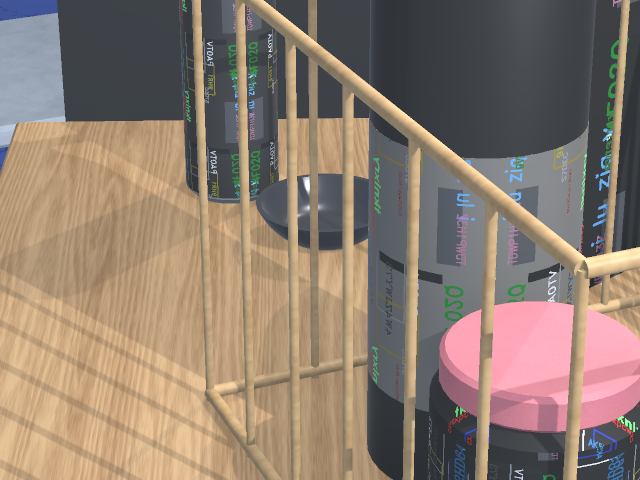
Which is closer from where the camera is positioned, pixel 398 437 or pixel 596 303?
pixel 398 437

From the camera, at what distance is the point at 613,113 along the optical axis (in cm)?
90.0

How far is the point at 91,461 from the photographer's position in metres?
0.792

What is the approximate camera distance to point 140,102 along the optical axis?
58.31 inches

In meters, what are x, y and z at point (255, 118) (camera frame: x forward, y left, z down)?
(1.010, 0.036, -0.067)

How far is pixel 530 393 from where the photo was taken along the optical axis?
64.9 centimetres

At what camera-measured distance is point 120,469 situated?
2.579ft

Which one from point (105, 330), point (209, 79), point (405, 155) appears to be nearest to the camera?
point (405, 155)

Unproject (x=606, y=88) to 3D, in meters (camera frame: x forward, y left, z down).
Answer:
(0.889, -0.139, -0.074)

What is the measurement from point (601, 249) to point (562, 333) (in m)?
0.250

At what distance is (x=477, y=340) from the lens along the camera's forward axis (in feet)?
2.244

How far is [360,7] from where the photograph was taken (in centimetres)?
145.0

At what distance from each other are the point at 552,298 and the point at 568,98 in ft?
0.280

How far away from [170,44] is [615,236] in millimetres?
610

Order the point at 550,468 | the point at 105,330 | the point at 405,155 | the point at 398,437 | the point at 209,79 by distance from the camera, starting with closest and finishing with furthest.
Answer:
the point at 550,468
the point at 405,155
the point at 398,437
the point at 105,330
the point at 209,79

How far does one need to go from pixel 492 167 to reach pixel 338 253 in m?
0.284

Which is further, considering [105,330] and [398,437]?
[105,330]

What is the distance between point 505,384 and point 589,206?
10.80 inches

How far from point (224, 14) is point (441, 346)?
1.149ft

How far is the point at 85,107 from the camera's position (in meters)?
1.482

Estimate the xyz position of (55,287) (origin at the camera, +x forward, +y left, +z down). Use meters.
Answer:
(0.940, 0.136, 0.024)

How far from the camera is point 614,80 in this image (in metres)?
0.892
